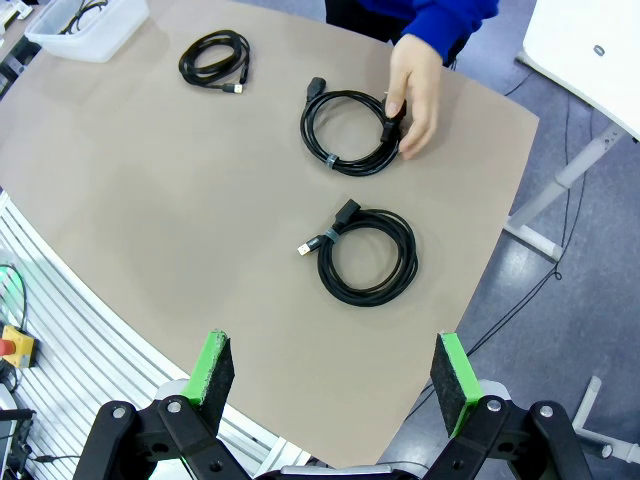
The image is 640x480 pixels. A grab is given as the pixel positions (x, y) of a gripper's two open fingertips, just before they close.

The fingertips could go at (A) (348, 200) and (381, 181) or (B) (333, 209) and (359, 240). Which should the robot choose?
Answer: B

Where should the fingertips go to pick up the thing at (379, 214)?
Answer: [[387, 260], [423, 265]]

